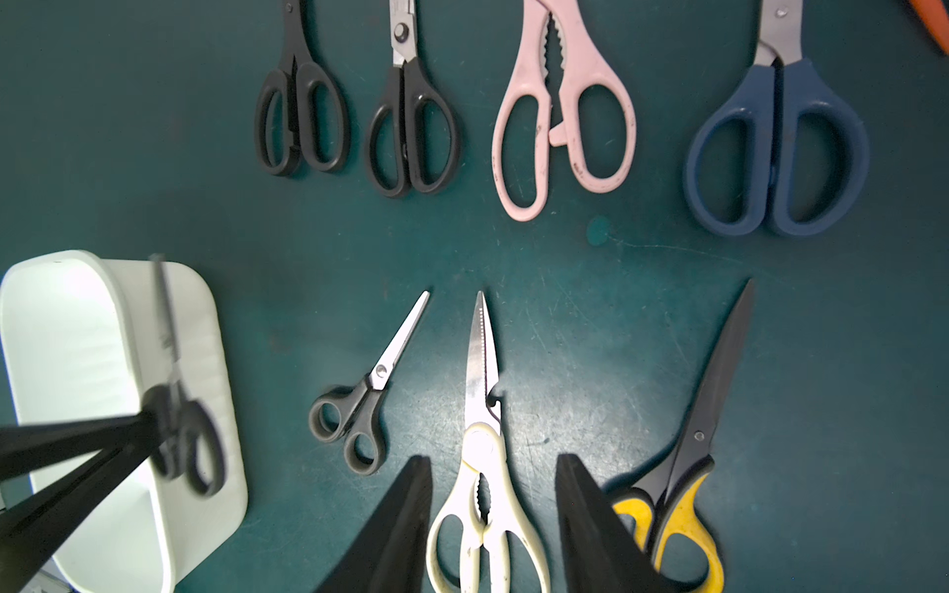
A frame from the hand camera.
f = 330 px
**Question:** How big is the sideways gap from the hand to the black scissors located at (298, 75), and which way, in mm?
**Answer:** left by 127

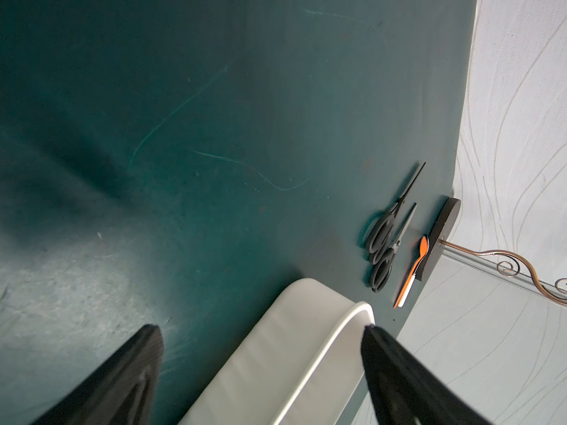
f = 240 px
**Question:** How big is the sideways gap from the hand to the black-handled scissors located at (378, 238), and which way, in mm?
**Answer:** right by 165

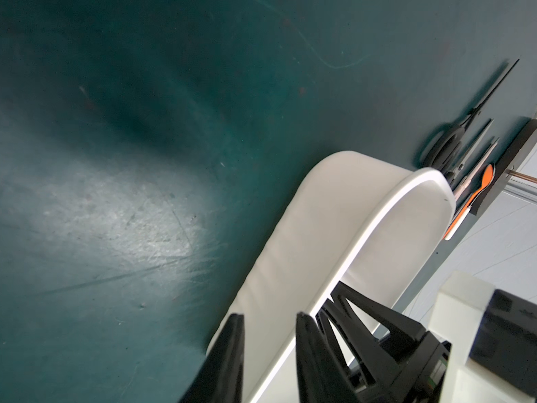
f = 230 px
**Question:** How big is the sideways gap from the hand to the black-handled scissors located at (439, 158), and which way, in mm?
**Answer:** right by 204

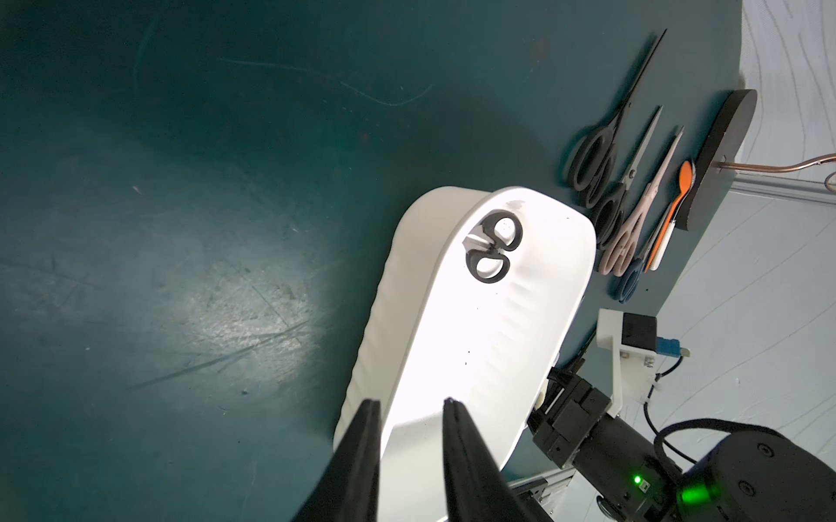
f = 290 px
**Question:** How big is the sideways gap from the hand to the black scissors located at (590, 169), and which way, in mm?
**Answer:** right by 171

